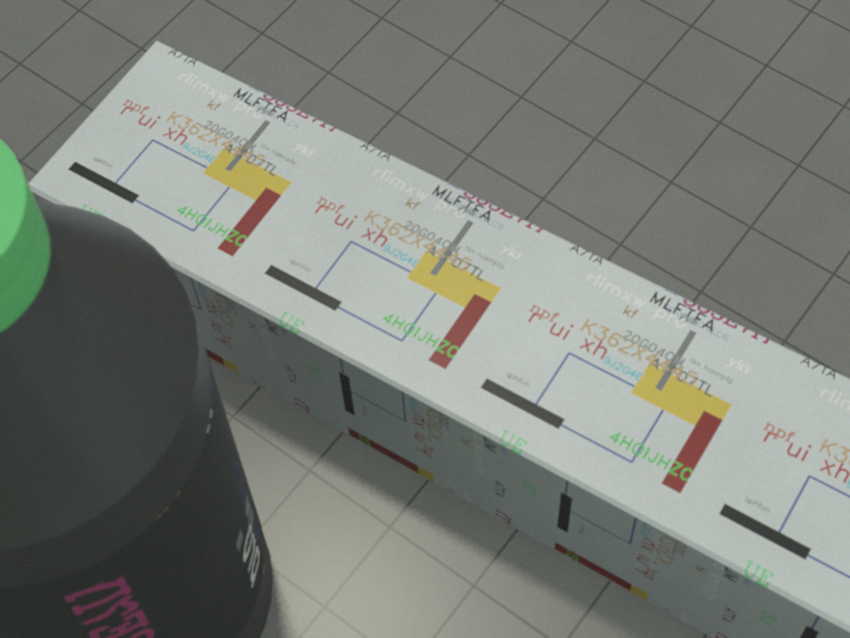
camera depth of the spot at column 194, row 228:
32.1 centimeters
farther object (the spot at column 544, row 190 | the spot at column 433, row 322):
The spot at column 544, row 190
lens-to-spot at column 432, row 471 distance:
32.6 centimeters
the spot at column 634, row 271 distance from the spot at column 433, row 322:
7.0 centimeters
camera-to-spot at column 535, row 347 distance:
30.4 centimeters
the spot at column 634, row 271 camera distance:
35.7 centimeters
